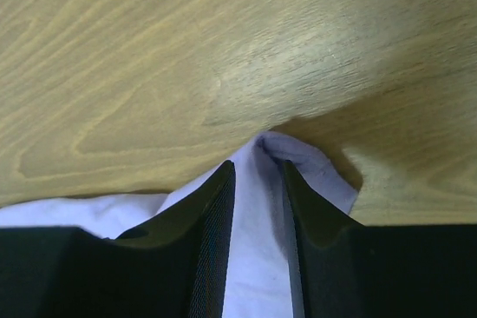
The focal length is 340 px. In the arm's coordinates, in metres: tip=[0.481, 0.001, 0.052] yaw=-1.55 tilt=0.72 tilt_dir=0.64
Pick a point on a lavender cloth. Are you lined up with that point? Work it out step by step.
Lavender cloth: pixel (257, 302)
Where the gripper would land if lowered vertically: (277, 152)
Offset right in the image ≈ -0.019 m
Offset up in the image ≈ -0.107 m
Image right, in the arm's axes = (cos(yaw), sin(yaw)) = (cos(-1.55), sin(-1.55)) = (0.021, -1.000)
Image up, in the arm's axes = (-sin(yaw), cos(yaw)) = (1.000, 0.021)
Move = offset right × image right + offset up × image up = -0.019 × (0.021, -1.000) + (-0.107) × (1.000, 0.021) = (-0.107, 0.017) m
New position = tip + move = (0.481, 0.001) + (-0.107, 0.017) = (0.374, 0.018) m
Distance to move = √((-0.107)² + 0.017²) = 0.108 m
Lined up (within 0.02 m)? 0.108 ≥ 0.02, so no
